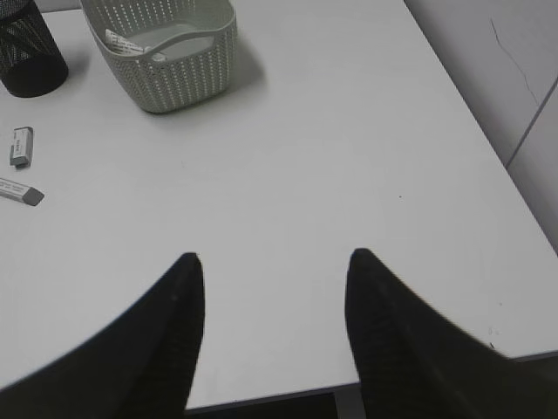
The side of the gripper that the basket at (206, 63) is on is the left.
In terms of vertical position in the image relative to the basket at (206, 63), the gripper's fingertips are further down.
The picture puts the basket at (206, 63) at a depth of 46.3cm.
